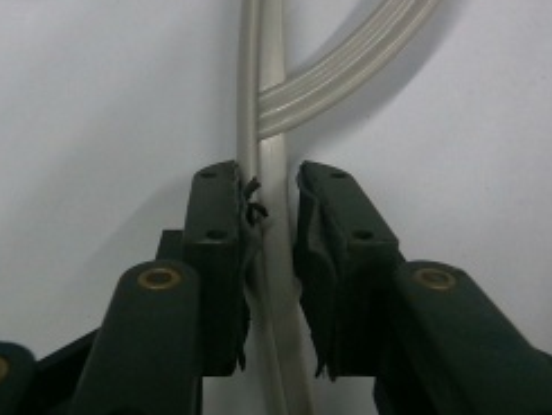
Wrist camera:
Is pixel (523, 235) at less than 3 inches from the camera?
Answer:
No
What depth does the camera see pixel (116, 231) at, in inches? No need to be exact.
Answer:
Roughly 4 inches
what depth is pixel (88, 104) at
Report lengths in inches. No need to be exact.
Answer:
Roughly 4 inches
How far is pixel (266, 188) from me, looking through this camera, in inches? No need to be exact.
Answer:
Roughly 4 inches
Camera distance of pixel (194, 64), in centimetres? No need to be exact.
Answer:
Roughly 12 centimetres
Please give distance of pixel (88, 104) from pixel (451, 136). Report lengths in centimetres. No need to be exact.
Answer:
Roughly 9 centimetres
